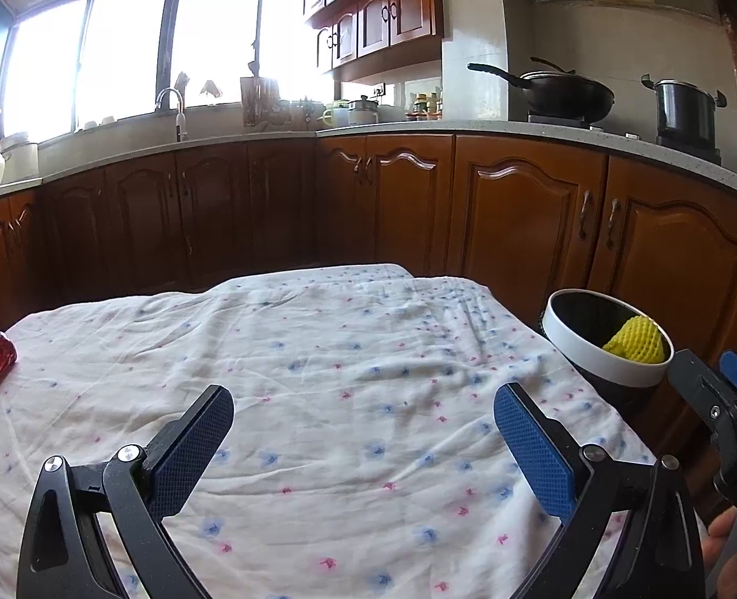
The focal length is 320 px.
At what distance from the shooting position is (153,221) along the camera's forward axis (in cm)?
120.0

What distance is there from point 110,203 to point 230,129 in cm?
88.8

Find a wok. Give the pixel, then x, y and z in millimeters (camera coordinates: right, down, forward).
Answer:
[556, 92], at (559, -602, 669)

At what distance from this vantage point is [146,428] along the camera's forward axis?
0.209 meters

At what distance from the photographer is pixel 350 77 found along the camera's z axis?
1.888 meters

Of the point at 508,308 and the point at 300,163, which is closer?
the point at 508,308

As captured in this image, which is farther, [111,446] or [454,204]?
[454,204]

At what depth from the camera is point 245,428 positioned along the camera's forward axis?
0.229 m

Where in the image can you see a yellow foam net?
[634, 345]

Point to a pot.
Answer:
(683, 109)

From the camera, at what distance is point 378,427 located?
24.0 cm

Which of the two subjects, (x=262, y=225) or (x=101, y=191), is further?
(x=262, y=225)

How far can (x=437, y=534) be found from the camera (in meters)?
0.154

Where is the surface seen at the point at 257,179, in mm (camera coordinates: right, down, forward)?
(-541, -586, 1422)

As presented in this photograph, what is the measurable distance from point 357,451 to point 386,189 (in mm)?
1083

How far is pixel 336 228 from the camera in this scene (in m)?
1.539

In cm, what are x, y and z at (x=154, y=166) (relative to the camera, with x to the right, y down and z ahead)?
(-95.9, -59.8, 110.9)

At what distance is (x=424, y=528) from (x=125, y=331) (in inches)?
16.35

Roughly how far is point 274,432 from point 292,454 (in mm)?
28

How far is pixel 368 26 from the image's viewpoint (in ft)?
4.177
